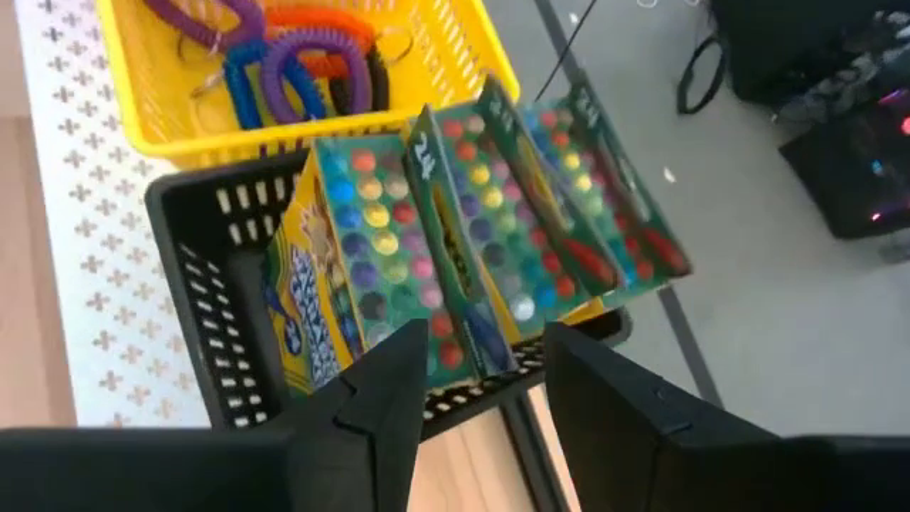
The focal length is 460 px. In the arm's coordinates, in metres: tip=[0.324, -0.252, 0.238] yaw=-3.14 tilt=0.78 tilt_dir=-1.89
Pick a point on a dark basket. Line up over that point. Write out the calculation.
Dark basket: at (216, 208)
Spot straight below the gripper: (487, 341)
Error right in the picture ≈ -0.080 m
Error up in the picture ≈ 0.057 m
Picture right, in the arm's axes = (cos(yaw), sin(yaw)) = (cos(-3.14), sin(-3.14)) = (-1.000, -0.002)
Picture up, in the arm's axes = (-sin(yaw), cos(yaw)) = (0.002, -1.000)
Move = error right × picture right + error up × picture up = -0.080 × (-1.000, -0.002) + 0.057 × (0.002, -1.000) = (0.080, -0.057) m
New position = tip + move = (0.324, -0.252) + (0.080, -0.057) = (0.404, -0.309) m
Length of the move = √(0.080² + (-0.057)²) = 0.098 m
Lined up before moving (within 0.02 m)? 0.098 ≥ 0.02, so no
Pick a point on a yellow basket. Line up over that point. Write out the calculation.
Yellow basket: at (157, 78)
Spot straight below the gripper: (487, 341)
Error right in the picture ≈ -0.114 m
Error up in the picture ≈ 0.115 m
Picture right, in the arm's axes = (cos(yaw), sin(yaw)) = (cos(-3.14), sin(-3.14)) = (-1.000, -0.002)
Picture up, in the arm's axes = (-sin(yaw), cos(yaw)) = (0.002, -1.000)
Move = error right × picture right + error up × picture up = -0.114 × (-1.000, -0.002) + 0.115 × (0.002, -1.000) = (0.114, -0.115) m
New position = tip + move = (0.324, -0.252) + (0.114, -0.115) = (0.438, -0.367) m
Length of the move = √(0.114² + (-0.115)²) = 0.162 m
Lined up before moving (within 0.02 m)? 0.162 ≥ 0.02, so no
